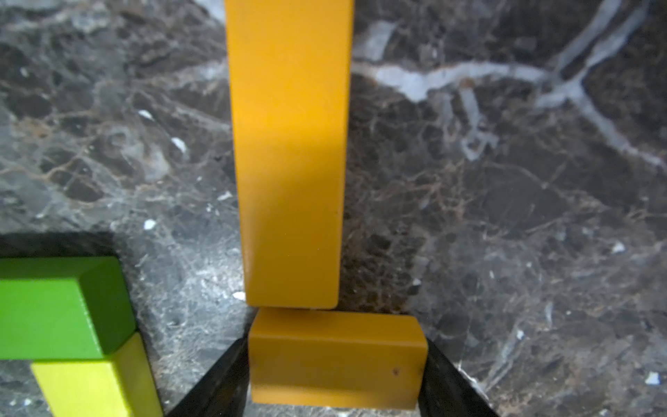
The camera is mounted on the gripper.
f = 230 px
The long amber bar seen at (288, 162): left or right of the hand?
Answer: Confirmed: left.
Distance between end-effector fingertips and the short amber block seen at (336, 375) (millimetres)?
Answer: Around 16 millimetres to the short amber block seen at (336, 375).
